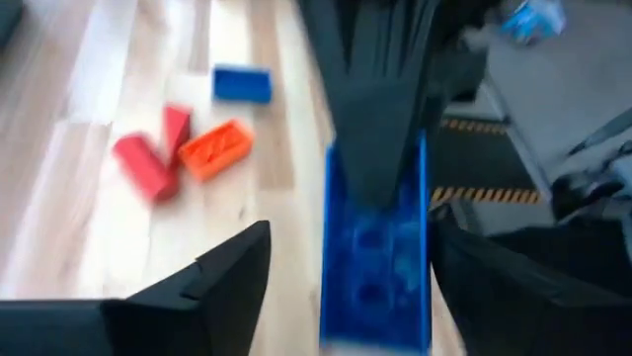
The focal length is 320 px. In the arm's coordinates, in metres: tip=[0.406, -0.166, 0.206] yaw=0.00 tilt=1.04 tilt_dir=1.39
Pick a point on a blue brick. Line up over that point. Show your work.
Blue brick: at (375, 267)
Going straight down, the gripper lands at: (348, 236)
Gap right in the picture ~ 0.002 m
Gap up in the picture ~ -0.016 m
Picture right, in the arm's axes = (cos(yaw), sin(yaw)) = (cos(0.00), sin(0.00)) = (1.000, 0.000)
Picture up, in the arm's axes = (-sin(yaw), cos(yaw)) = (0.000, 1.000)
Move = gap right * picture right + gap up * picture up = 0.002 * (1.000, 0.000) + (-0.016) * (0.000, 1.000) = (0.002, -0.016) m
Goal = tip + move = (0.406, -0.166) + (0.002, -0.016) = (0.408, -0.182) m
Distance to move = sqrt(0.002**2 + (-0.016)**2) = 0.016 m
Already lined up (within 0.02 m)? 0.016 < 0.02, so yes
